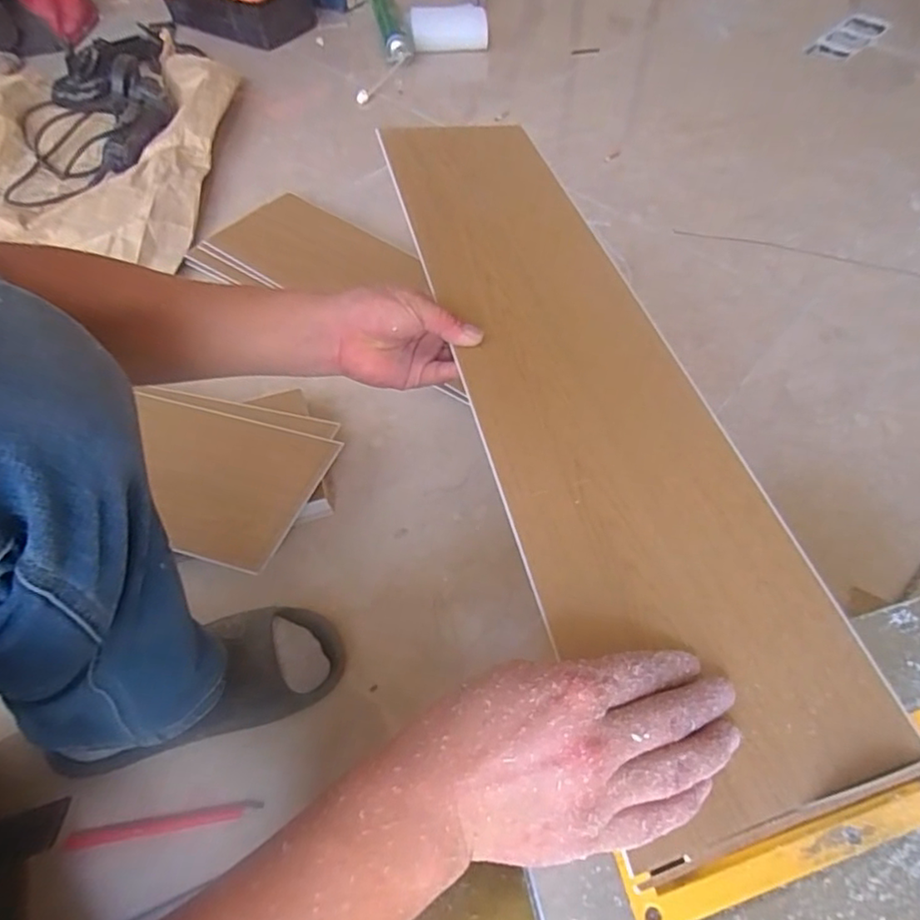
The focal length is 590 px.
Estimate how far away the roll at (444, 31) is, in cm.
147.1
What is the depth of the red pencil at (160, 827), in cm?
53.0
